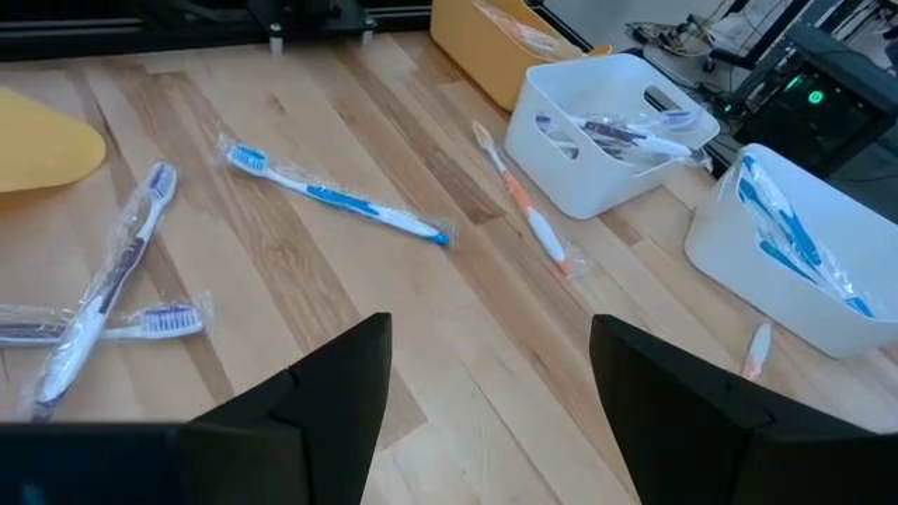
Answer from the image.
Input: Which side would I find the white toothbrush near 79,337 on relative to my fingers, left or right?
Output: left
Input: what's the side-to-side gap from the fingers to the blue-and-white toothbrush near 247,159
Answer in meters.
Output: left: 0.165
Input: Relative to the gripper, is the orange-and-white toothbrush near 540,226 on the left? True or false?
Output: False.
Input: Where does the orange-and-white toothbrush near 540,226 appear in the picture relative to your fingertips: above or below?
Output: Above.
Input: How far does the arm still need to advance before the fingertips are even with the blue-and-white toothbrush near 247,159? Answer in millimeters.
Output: 255
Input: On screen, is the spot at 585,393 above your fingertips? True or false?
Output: False.
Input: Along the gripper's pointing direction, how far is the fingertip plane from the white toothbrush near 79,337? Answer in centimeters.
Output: 11.2
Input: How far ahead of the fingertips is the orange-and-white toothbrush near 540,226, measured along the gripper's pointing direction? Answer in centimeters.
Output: 29.6
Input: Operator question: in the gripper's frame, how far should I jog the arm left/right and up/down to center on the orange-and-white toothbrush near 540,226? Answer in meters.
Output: right: 0.071 and down: 0.065
